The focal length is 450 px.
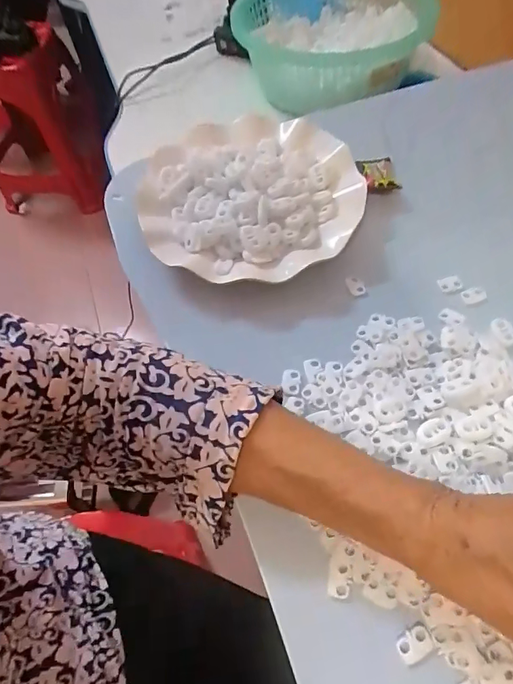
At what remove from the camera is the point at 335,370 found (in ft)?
1.021

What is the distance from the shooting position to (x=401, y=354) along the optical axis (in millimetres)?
310

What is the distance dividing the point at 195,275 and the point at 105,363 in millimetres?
112

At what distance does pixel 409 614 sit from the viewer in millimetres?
236

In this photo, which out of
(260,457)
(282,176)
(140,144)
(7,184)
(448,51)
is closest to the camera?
(260,457)

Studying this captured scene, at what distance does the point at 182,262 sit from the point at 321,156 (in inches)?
6.43

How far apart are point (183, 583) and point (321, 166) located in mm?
405

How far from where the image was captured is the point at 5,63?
1.328m

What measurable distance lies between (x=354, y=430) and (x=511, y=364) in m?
0.120

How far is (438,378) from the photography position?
0.300 m

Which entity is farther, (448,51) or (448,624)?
(448,51)

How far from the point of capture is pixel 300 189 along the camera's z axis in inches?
14.57

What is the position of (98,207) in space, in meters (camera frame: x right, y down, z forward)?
(-0.597, -0.508, 1.689)

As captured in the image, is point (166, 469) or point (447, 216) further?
point (447, 216)

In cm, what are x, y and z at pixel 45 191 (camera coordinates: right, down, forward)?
(-77.5, -55.1, 164.3)

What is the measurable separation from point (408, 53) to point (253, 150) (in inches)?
10.67

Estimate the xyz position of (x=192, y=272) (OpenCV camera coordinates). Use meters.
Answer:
(-0.048, -0.052, 0.338)

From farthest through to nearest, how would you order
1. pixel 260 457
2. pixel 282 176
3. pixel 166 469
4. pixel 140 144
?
1. pixel 140 144
2. pixel 282 176
3. pixel 166 469
4. pixel 260 457

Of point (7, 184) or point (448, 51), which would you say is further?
point (7, 184)

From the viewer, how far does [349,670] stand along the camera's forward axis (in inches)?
9.05

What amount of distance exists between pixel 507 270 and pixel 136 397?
28.8 cm

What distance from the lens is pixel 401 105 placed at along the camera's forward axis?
1.511 feet

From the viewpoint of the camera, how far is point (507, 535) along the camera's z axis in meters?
0.175
